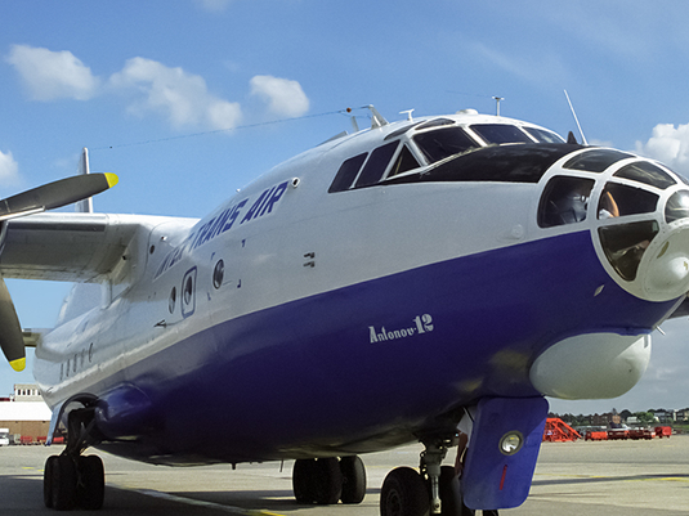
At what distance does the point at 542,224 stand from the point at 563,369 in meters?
1.31

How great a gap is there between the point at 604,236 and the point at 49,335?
55.5 feet

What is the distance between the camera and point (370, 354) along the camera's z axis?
8690 mm

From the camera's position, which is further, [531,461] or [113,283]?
[113,283]

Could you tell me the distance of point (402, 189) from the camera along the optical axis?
346 inches

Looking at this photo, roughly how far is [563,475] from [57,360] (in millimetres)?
13529

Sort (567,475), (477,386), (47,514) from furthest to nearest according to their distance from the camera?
(567,475)
(47,514)
(477,386)

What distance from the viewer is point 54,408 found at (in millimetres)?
19990

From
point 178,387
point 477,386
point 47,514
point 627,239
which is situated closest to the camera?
point 627,239

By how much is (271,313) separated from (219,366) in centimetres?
158

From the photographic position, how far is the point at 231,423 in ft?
38.1

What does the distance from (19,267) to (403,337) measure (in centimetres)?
1112

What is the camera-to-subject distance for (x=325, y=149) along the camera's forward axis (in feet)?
35.3

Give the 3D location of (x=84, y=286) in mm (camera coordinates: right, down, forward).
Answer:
(-5714, 627, 19926)

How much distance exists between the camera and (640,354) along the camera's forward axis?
804 centimetres

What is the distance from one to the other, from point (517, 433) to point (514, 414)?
0.59ft

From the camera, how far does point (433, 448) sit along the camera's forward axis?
9.94 metres

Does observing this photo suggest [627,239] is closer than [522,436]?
Yes

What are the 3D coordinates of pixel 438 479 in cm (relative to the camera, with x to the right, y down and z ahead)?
(104, 246, 998)

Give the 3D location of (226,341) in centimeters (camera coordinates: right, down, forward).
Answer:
(-143, 101, 1093)

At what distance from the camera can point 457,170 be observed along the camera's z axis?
334 inches

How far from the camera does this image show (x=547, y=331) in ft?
25.1

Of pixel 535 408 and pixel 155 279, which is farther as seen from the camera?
pixel 155 279
